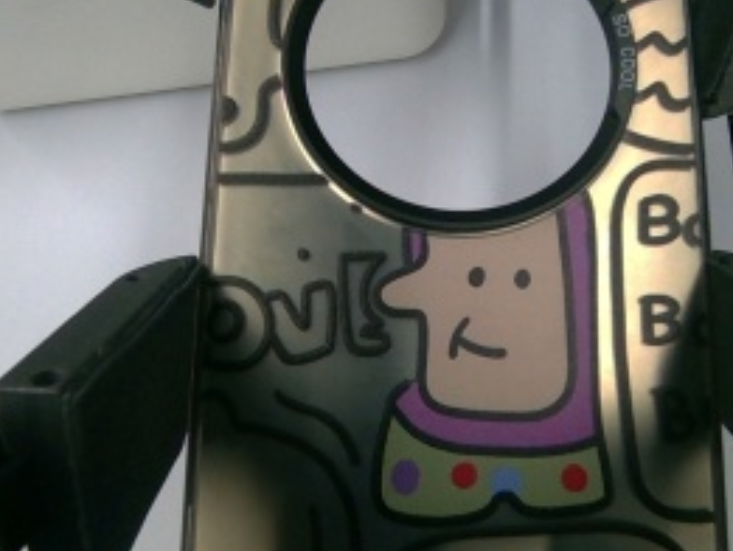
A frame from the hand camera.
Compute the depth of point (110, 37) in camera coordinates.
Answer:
approx. 265 millimetres
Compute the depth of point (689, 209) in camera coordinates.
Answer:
approx. 84 millimetres
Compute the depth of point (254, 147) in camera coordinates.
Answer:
approx. 88 millimetres
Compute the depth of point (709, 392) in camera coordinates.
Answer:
approx. 81 millimetres
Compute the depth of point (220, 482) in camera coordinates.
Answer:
approx. 81 millimetres
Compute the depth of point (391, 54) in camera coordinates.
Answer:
approx. 265 millimetres
